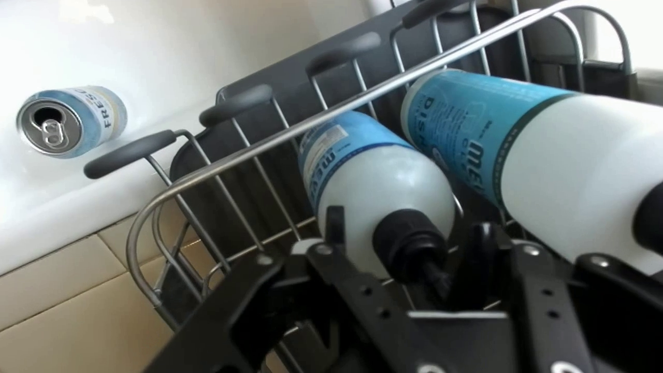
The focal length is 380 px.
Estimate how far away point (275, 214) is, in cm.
29.7
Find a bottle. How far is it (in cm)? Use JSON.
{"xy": [553, 149], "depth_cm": 14.6}
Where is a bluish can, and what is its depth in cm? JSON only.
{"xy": [72, 118], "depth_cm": 35.6}
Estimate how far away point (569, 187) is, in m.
0.136
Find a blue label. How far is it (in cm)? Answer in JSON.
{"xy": [353, 133], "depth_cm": 20.1}
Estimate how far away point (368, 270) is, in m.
0.178
